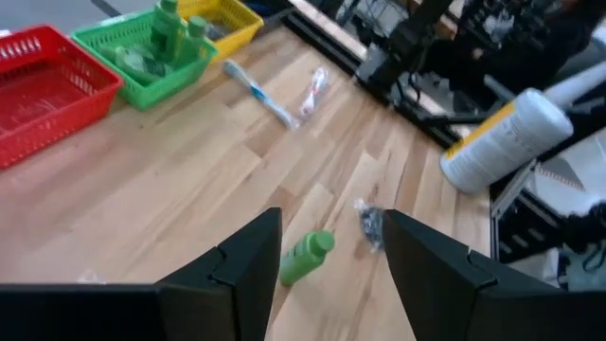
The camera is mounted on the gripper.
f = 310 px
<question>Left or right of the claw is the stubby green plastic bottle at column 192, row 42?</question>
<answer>left</answer>
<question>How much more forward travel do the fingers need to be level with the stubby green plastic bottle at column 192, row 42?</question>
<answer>37 cm</answer>
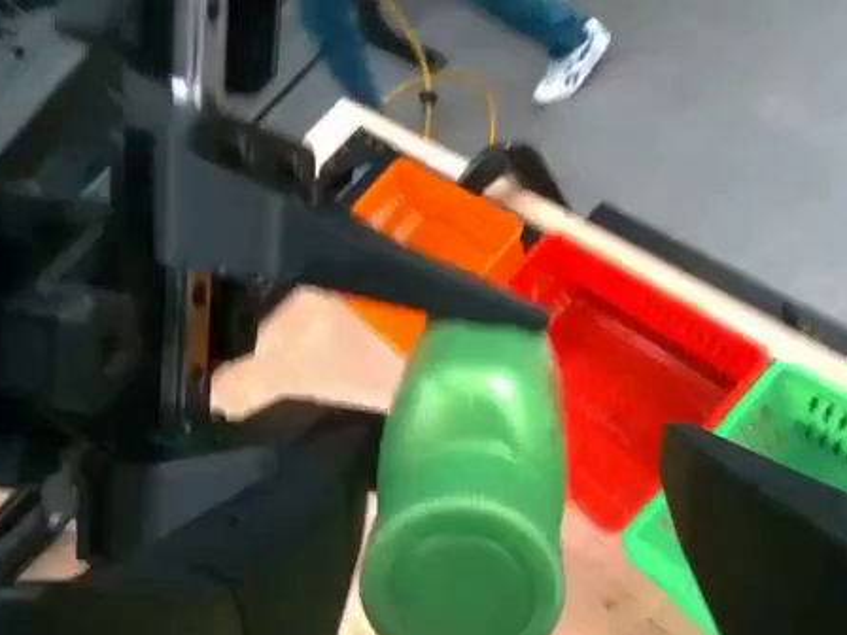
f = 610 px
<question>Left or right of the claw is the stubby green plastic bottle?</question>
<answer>left</answer>
